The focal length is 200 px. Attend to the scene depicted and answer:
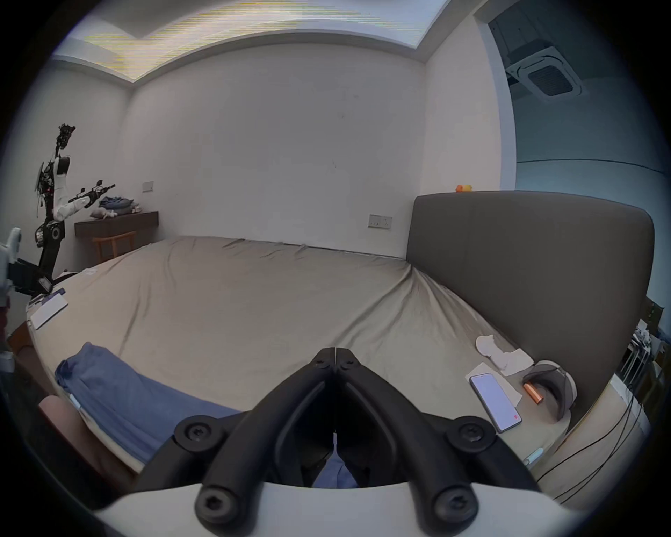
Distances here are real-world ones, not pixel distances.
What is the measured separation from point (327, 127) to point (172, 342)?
154.6 cm

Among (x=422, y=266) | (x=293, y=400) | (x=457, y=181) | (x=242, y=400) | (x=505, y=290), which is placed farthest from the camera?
(x=422, y=266)

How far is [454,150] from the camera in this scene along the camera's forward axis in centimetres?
91.1

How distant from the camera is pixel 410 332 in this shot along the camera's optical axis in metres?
0.536

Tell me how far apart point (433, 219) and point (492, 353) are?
0.885 meters

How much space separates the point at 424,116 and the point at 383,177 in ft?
2.268

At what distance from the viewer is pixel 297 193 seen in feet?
4.533

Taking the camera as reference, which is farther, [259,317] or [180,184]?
[180,184]

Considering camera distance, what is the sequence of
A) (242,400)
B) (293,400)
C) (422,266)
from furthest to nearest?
1. (422,266)
2. (242,400)
3. (293,400)

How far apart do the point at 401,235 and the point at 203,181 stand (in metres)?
1.670

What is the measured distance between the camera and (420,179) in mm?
1369

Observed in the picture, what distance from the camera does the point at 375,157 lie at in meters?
1.318

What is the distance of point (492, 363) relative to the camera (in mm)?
386

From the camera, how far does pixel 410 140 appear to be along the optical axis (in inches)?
50.11

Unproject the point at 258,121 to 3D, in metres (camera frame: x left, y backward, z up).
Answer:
(0.592, -1.182, 1.139)

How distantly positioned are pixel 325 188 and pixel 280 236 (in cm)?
50.1

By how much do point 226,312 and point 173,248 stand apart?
970mm

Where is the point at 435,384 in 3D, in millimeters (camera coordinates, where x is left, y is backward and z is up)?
(-213, -342, -246)

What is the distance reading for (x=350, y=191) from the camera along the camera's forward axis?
1.393 metres

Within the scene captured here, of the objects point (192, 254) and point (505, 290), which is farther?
point (192, 254)

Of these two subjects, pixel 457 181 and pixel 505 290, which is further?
pixel 457 181

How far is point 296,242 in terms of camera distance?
148.9 cm

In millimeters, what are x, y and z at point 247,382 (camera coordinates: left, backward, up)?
(163, -309, -213)
